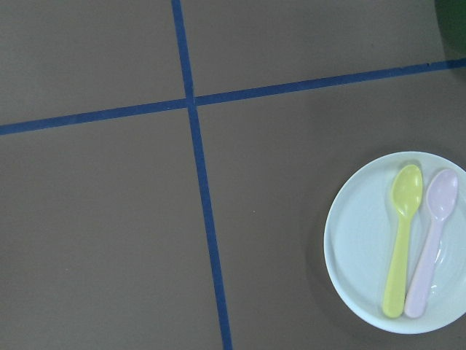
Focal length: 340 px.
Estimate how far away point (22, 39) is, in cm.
35.1
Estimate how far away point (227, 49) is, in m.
0.362
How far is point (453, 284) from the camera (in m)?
0.369
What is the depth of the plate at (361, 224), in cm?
36.1
